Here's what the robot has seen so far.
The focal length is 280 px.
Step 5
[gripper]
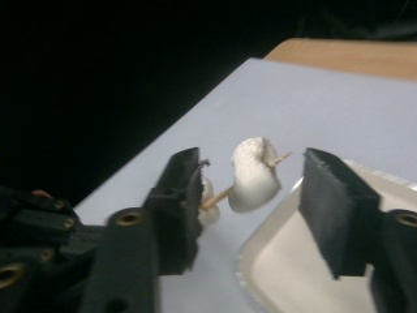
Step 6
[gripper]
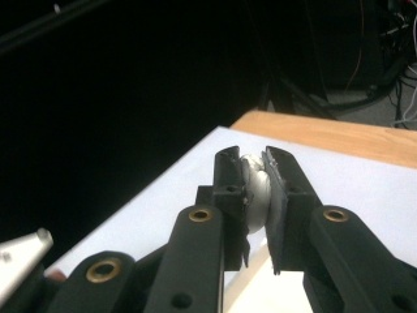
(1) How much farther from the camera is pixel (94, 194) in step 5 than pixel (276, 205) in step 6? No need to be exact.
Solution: 415 mm
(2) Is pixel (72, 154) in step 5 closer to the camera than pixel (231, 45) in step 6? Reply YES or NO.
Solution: YES
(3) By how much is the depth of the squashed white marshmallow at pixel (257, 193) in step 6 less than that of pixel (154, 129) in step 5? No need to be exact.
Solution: 1061 mm
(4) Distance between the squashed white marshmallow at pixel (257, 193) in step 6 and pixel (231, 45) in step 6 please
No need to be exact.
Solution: 1366 mm
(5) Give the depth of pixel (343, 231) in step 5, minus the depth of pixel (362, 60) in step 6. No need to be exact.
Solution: -1283 mm
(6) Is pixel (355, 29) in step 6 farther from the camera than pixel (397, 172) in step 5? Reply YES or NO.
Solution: YES
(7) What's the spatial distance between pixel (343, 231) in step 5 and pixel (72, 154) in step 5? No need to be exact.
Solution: 1101 mm
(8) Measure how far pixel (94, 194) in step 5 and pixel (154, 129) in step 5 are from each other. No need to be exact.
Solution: 678 mm
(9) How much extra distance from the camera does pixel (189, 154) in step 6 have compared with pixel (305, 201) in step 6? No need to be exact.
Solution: 522 mm
